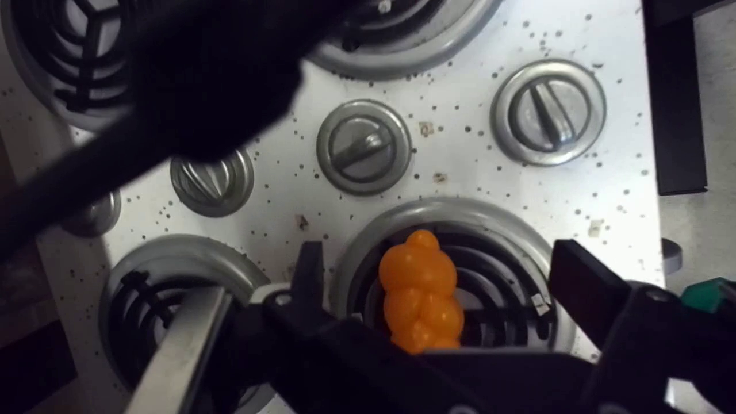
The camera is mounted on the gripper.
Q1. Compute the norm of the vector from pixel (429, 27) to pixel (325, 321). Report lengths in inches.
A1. 6.9

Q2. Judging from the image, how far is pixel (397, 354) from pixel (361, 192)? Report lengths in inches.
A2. 6.5

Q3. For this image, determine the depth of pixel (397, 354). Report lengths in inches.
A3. 3.3

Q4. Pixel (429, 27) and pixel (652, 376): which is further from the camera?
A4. pixel (429, 27)

